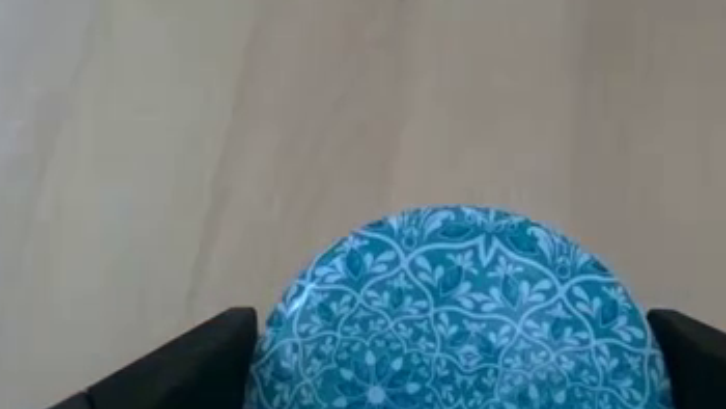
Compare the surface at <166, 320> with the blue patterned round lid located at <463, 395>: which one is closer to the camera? blue patterned round lid located at <463, 395>
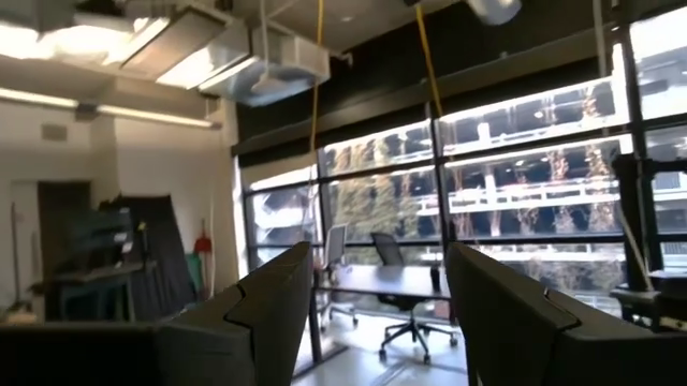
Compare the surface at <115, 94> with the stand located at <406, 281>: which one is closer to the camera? stand located at <406, 281>
